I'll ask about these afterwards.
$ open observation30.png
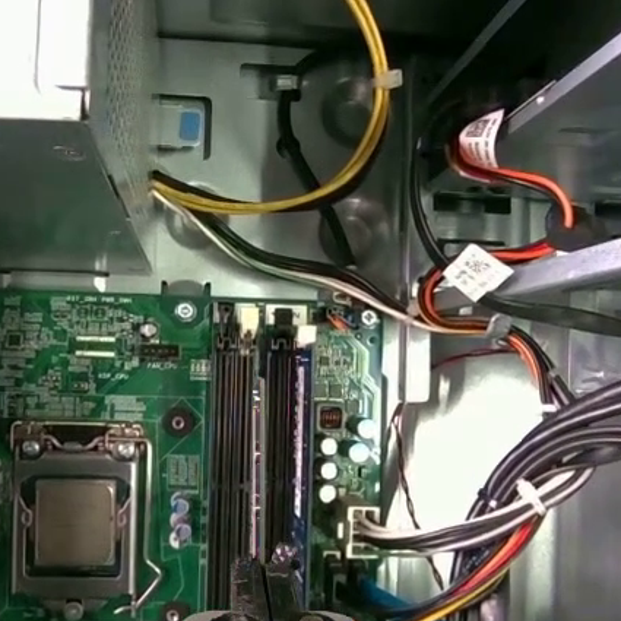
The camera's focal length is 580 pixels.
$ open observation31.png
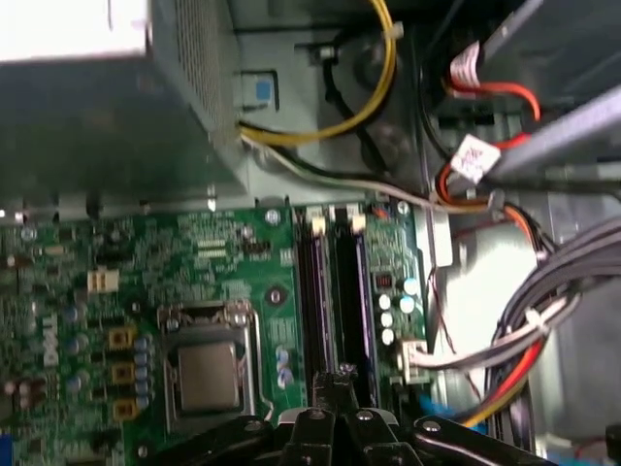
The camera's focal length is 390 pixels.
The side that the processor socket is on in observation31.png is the left.
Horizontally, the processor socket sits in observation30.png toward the left.
